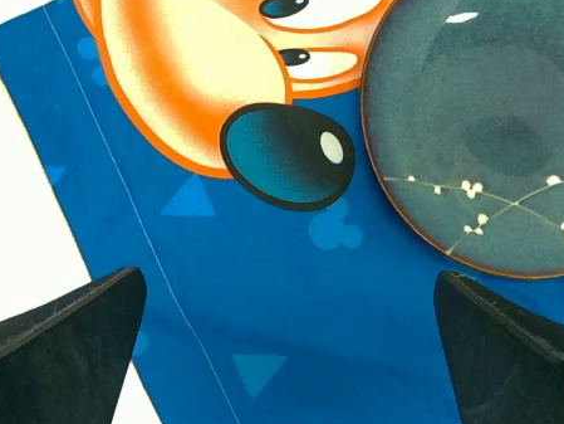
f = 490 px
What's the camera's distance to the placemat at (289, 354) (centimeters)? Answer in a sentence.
The distance between the lens and the placemat at (289, 354) is 31.5 cm.
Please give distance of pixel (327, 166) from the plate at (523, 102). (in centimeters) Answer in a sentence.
The actual distance between pixel (327, 166) and the plate at (523, 102) is close to 13.7 cm.
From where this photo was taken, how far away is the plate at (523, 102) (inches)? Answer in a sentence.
The camera is separated from the plate at (523, 102) by 12.5 in.
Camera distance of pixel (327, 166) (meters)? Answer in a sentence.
The camera is separated from pixel (327, 166) by 0.321 m.
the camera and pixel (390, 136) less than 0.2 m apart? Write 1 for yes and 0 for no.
0
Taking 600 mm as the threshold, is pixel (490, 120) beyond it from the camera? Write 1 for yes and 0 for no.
0
